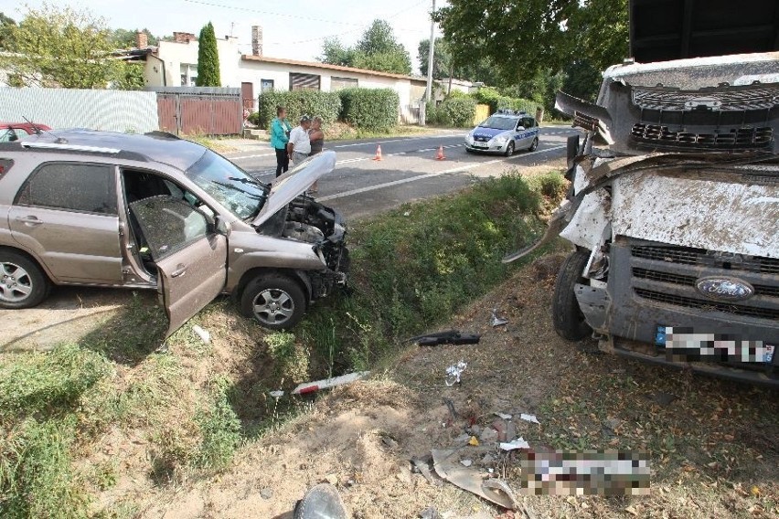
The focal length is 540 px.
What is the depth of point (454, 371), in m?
4.668
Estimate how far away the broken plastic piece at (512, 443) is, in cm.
362.6
